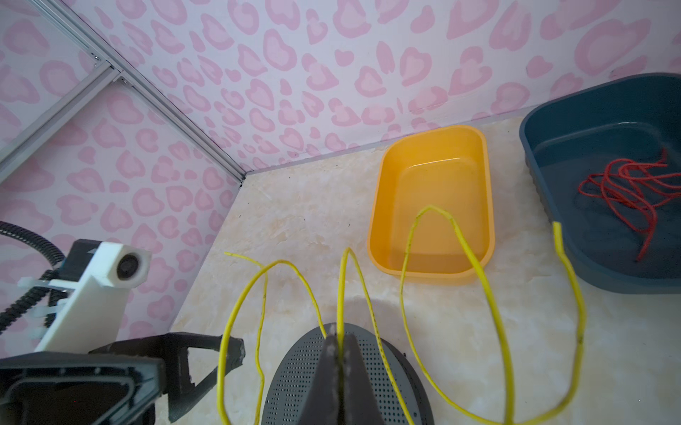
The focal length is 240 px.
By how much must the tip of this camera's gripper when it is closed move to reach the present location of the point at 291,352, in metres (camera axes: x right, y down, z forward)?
(-0.064, 0.128, 0.233)

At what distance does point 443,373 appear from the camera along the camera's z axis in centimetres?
29.1

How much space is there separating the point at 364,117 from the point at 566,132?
13.81 inches

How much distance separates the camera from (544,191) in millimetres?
276

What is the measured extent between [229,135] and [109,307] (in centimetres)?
62.3

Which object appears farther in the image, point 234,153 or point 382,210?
point 234,153

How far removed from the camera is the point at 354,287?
1.327ft

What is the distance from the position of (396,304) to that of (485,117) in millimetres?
387

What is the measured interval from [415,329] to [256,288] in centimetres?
33.7

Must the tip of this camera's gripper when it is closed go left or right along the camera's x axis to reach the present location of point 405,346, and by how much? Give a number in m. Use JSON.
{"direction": "right", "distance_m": 0.092}

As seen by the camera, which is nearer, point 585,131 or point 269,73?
point 585,131

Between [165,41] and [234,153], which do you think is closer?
[165,41]

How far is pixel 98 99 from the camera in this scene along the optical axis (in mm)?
560

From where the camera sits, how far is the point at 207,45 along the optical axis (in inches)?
19.80

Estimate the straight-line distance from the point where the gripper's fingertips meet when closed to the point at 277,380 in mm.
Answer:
285

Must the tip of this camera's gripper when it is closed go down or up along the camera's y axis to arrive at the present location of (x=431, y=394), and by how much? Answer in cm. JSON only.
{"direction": "down", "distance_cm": 15.4}

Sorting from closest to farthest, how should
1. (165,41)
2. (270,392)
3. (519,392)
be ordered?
(519,392) < (270,392) < (165,41)

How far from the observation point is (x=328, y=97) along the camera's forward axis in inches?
20.83

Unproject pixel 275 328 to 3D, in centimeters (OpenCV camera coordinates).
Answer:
(-11.8, 19.8, 44.1)

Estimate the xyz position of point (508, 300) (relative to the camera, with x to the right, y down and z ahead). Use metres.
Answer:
(0.211, 0.101, 0.296)

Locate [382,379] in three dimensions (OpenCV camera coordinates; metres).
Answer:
(0.047, 0.170, 0.260)

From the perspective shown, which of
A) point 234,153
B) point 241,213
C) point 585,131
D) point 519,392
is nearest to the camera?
point 519,392

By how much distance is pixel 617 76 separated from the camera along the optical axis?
14.60 inches

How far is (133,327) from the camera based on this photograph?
0.597 m

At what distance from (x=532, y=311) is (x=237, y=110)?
2.310ft

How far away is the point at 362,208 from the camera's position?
1.588 feet

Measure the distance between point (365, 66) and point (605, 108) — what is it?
36.0 cm
